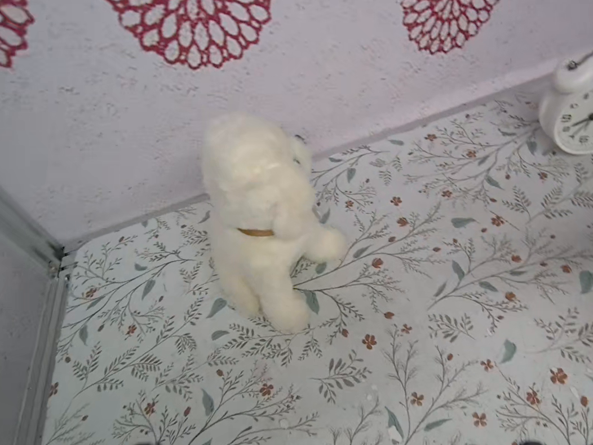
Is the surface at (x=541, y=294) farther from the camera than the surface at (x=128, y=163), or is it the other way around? Measured from the camera, the farther of the surface at (x=541, y=294) and the surface at (x=128, y=163) is the surface at (x=128, y=163).
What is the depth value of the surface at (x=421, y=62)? The surface at (x=421, y=62) appears at a camera distance of 61 cm.
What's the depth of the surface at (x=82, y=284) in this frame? The surface at (x=82, y=284) appears at a camera distance of 59 cm.
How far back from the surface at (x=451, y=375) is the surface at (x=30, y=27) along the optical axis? Behind the surface at (x=451, y=375), at a greater camera distance, sits the surface at (x=30, y=27), by 12 cm.
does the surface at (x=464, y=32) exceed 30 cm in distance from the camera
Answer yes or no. Yes.
